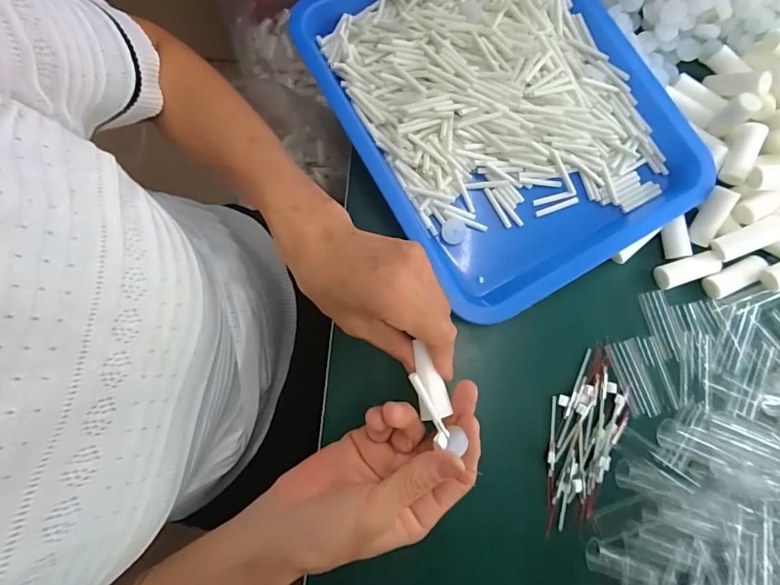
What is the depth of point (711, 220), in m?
0.356
